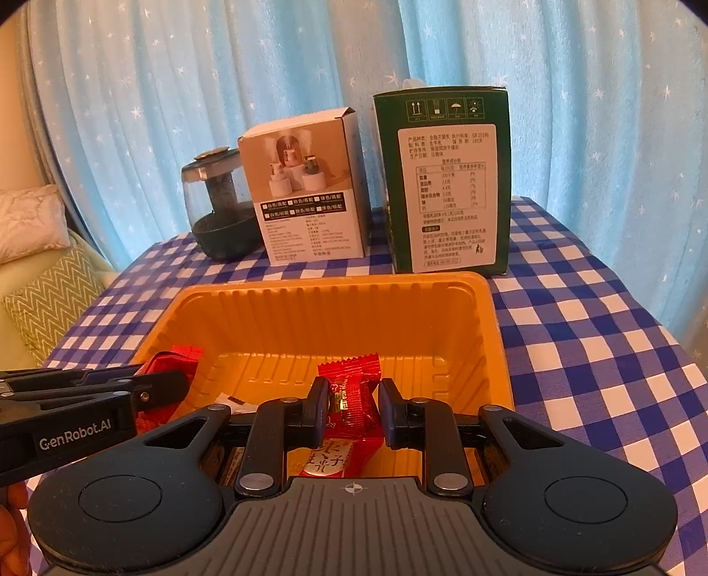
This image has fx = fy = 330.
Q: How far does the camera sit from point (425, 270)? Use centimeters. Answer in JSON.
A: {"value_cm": 34.9}
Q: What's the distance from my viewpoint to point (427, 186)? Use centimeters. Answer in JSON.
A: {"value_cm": 29.5}
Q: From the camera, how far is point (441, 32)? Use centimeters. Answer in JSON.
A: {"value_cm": 45.6}
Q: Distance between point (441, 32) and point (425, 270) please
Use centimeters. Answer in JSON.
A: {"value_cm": 50.5}
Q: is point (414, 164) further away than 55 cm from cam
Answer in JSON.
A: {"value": false}
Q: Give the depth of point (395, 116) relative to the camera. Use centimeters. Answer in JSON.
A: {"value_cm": 25.7}
